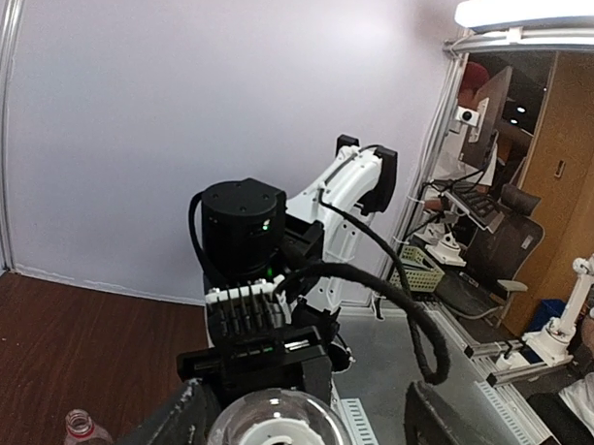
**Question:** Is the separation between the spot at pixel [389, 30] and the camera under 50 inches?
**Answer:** Yes.

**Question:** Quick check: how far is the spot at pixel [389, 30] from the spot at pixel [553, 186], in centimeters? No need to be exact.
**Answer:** 241

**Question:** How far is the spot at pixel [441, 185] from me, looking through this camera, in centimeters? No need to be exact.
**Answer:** 73

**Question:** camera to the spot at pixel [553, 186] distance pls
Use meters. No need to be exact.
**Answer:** 2.10

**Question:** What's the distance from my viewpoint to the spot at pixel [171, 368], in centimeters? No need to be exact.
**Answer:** 52

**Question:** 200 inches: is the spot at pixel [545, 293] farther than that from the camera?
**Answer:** No.

